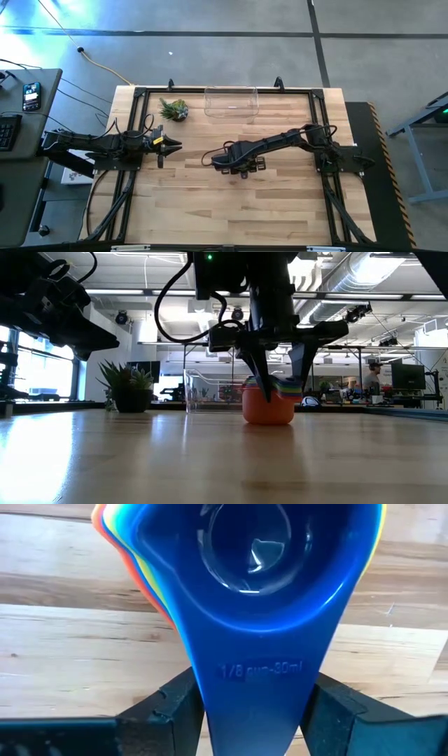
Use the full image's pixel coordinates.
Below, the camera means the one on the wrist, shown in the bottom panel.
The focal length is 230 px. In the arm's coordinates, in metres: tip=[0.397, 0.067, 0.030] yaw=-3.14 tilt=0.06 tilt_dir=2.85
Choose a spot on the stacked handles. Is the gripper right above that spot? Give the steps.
Stacked handles: at (258, 693)
Where the gripper would land: (250, 669)
Gap right in the image ~ -0.003 m
Gap up in the image ~ 0.010 m (measured in the arm's xy plane; from this camera angle, the point appears below the landing spot)
Image right, in the arm's axes = (cos(yaw), sin(yaw)) = (cos(-3.14), sin(-3.14)) = (-1.000, -0.002)
Image up, in the arm's axes = (-sin(yaw), cos(yaw)) = (0.002, -1.000)
Move = gap right * image right + gap up * image up = -0.003 * (-1.000, -0.002) + 0.010 * (0.002, -1.000) = (0.003, -0.010) m
Target = tip + move = (0.397, 0.067) + (0.003, -0.010) = (0.400, 0.057) m
Length of the move = sqrt(0.003**2 + (-0.010)**2) = 0.010 m
Lined up (within 0.02 m)? 0.010 < 0.02, so yes
